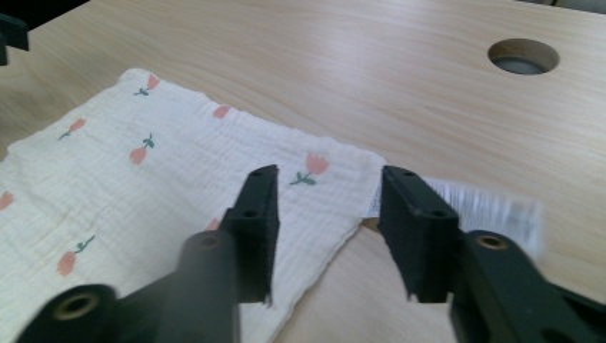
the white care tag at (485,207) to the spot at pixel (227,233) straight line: 15.6 cm
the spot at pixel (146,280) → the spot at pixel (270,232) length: 13.4 cm
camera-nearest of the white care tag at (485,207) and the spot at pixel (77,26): The white care tag at (485,207)
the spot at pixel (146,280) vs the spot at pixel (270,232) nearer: The spot at pixel (270,232)
